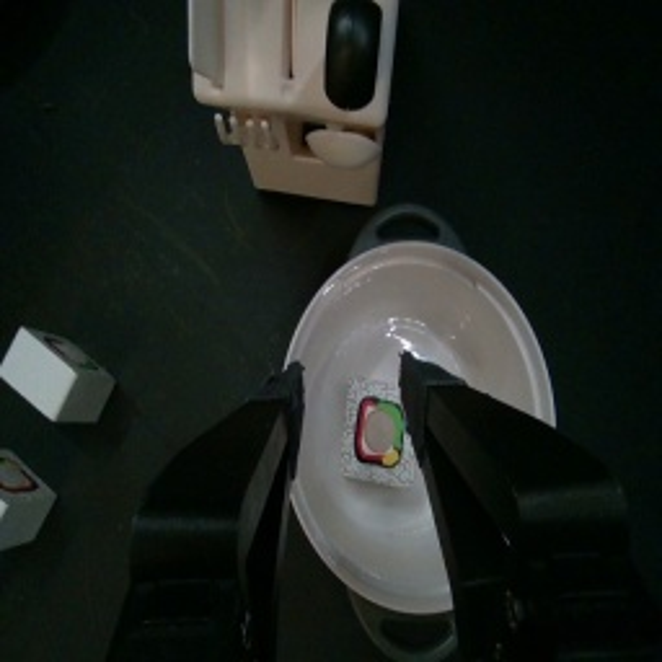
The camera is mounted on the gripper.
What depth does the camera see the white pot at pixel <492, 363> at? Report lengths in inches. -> 8.1 inches
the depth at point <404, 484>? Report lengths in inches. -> 8.1 inches
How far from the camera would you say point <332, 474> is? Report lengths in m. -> 0.211 metres
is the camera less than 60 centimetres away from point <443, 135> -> yes
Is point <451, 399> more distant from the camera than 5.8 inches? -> no
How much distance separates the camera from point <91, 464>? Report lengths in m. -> 0.223 metres
